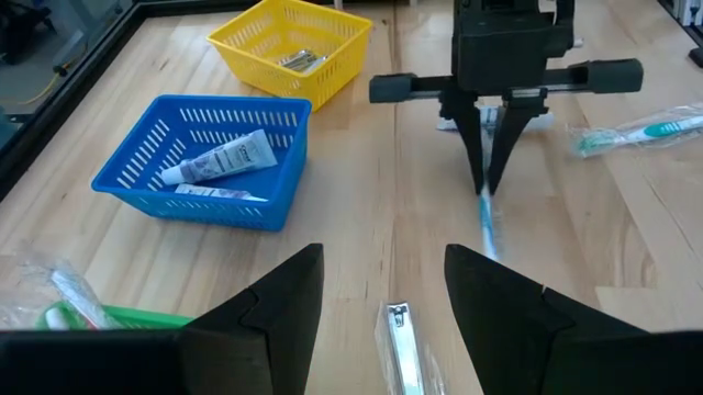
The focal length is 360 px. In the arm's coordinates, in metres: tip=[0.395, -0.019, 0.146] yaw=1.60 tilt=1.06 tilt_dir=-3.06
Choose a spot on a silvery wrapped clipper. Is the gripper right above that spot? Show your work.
Silvery wrapped clipper: at (401, 340)
Going straight down, the gripper lands at: (392, 384)
Error right in the image: about 0.008 m
Error up in the image: about 0.024 m
Image right, in the arm's axes = (cos(yaw), sin(yaw)) = (cos(1.60), sin(1.60)) = (-0.029, 1.000)
Image up, in the arm's axes = (-sin(yaw), cos(yaw)) = (-1.000, -0.029)
Move = error right * image right + error up * image up = 0.008 * (-0.029, 1.000) + 0.024 * (-1.000, -0.029) = (-0.024, 0.007) m
Goal = tip + move = (0.395, -0.019) + (-0.024, 0.007) = (0.371, -0.012) m
Distance to move = sqrt((-0.024)^2 + 0.007^2) = 0.025 m
Lined up (within 0.02 m)? 0.025 >= 0.02, so no
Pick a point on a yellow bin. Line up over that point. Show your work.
Yellow bin: at (328, 66)
Going straight down, the gripper lands at: (392, 384)
Error right in the image: about -0.043 m
Error up in the image: about 0.269 m
Image right, in the arm's axes = (cos(yaw), sin(yaw)) = (cos(1.60), sin(1.60)) = (-0.029, 1.000)
Image up, in the arm's axes = (-sin(yaw), cos(yaw)) = (-1.000, -0.029)
Move = error right * image right + error up * image up = -0.043 * (-0.029, 1.000) + 0.269 * (-1.000, -0.029) = (-0.268, -0.051) m
Goal = tip + move = (0.395, -0.019) + (-0.268, -0.051) = (0.127, -0.070) m
Distance to move = sqrt((-0.268)^2 + (-0.051)^2) = 0.273 m
Lined up before the move (within 0.02 m)? 0.273 >= 0.02, so no
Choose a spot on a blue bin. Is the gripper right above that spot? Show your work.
Blue bin: at (144, 175)
Going straight down, the gripper lands at: (392, 384)
Error right in the image: about -0.205 m
Error up in the image: about 0.162 m
Image right, in the arm's axes = (cos(yaw), sin(yaw)) = (cos(1.60), sin(1.60)) = (-0.029, 1.000)
Image up, in the arm's axes = (-sin(yaw), cos(yaw)) = (-1.000, -0.029)
Move = error right * image right + error up * image up = -0.205 * (-0.029, 1.000) + 0.162 * (-1.000, -0.029) = (-0.156, -0.210) m
Goal = tip + move = (0.395, -0.019) + (-0.156, -0.210) = (0.239, -0.229) m
Distance to move = sqrt((-0.156)^2 + (-0.210)^2) = 0.262 m
Lined up (within 0.02 m)? 0.262 >= 0.02, so no
